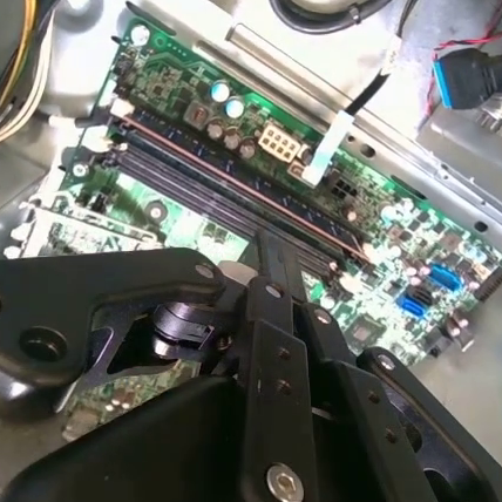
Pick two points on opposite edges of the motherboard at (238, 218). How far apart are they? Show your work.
Actual size ≈ 24.4 cm
Opposite edges: (83, 135), (472, 343)
Apparent size = √((472 - 83)² + (343 - 135)²) = 441 px
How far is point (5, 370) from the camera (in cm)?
6.2
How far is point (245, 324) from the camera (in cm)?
10.3
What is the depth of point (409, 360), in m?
0.30
